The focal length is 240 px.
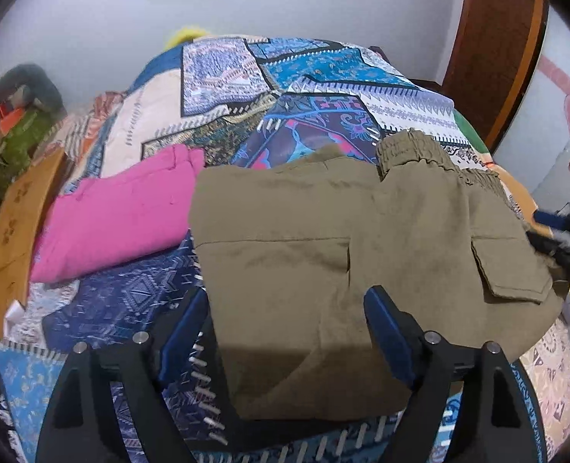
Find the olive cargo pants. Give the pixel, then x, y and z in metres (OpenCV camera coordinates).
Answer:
(324, 256), at (0.021, 0.014, 0.127)

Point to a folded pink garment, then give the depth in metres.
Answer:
(121, 218), 0.207 metres

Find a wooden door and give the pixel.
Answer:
(493, 57)

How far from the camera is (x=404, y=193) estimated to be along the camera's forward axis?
0.145 metres

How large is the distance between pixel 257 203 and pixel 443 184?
0.445 feet

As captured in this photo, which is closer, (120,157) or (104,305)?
(104,305)

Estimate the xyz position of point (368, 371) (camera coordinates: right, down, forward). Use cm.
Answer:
(4.0, 6.7, 9.2)

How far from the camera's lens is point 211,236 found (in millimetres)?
134

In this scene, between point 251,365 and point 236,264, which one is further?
point 236,264

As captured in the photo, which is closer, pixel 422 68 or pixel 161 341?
pixel 161 341

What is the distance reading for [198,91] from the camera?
36.9 cm

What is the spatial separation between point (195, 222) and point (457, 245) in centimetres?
16.4

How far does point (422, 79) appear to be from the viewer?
5.128 ft

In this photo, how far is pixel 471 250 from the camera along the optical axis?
11.5cm

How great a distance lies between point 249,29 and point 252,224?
1.429 m

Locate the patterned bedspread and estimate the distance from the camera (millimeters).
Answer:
(308, 84), 262 millimeters

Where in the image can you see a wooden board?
(13,226)

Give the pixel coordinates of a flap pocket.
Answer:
(512, 272)

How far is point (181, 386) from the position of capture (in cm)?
11.2

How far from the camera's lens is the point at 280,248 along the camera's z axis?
12.9 centimetres

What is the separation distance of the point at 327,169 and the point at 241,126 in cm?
18.6

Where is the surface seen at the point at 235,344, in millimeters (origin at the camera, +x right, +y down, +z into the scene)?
(-25, 56, 106)

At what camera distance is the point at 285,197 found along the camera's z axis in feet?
0.484
